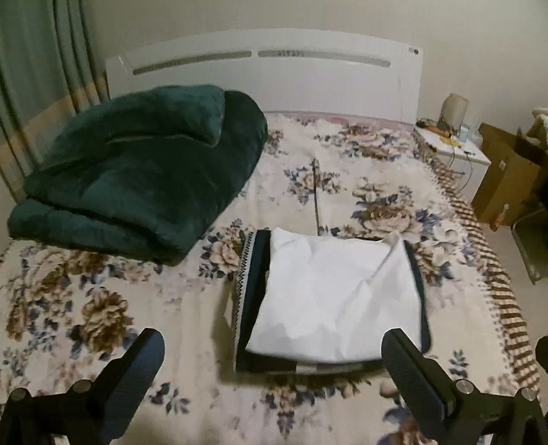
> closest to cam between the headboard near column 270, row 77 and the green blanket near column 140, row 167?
the green blanket
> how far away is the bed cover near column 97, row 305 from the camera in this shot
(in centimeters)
49.8 cm
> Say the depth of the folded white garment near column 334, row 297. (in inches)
13.7 in
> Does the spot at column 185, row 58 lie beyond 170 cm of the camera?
no
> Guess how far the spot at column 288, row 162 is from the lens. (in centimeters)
92.4 cm
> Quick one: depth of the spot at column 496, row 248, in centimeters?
125.4 cm
